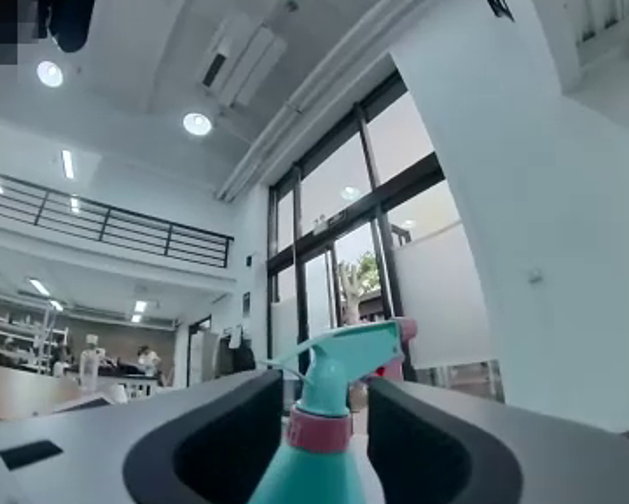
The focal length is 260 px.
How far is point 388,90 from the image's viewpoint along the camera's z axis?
122.09 inches

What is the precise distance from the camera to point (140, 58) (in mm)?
2957

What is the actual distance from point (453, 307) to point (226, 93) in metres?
4.164

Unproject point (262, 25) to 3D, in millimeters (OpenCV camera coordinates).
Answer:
(-705, -2977, 2815)

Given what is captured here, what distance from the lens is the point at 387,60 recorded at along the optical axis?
2.881 m

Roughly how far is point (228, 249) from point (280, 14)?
3909 millimetres

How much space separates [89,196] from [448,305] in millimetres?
5337

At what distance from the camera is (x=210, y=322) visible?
16.795 feet

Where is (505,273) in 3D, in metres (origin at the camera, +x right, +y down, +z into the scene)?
(1.269, 0.151, 1.517)

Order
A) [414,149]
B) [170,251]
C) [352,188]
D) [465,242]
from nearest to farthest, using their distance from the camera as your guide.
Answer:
[465,242]
[414,149]
[352,188]
[170,251]

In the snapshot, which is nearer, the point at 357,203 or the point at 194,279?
the point at 357,203

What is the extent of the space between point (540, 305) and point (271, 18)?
426.7cm

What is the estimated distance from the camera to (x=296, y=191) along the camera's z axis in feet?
14.048

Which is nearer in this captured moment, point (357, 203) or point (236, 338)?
point (357, 203)

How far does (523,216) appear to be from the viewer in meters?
1.472

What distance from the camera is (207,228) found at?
4772 millimetres

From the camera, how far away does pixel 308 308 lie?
12.075 feet

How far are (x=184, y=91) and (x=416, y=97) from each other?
137.32 inches

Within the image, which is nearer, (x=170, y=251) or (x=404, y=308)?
(x=404, y=308)

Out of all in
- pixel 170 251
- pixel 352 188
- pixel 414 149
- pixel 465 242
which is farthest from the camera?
pixel 170 251

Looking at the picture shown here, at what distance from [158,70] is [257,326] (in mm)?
4240

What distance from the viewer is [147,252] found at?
3902 mm

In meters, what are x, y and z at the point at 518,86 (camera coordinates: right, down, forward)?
(1.582, -1.291, 1.533)
